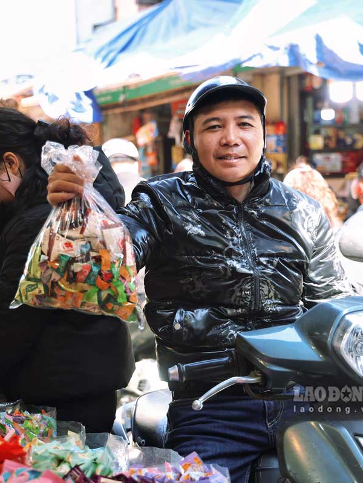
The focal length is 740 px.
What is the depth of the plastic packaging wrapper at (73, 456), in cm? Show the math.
Endpoints: (30, 456), (112, 456)
Real size ≈ 20.8 cm
Size in pixels = 112 - 30 = 82 px
Distance from the camera = focal length * real size / size in pixels = 740 * 20.8 / 82 = 187.7 cm
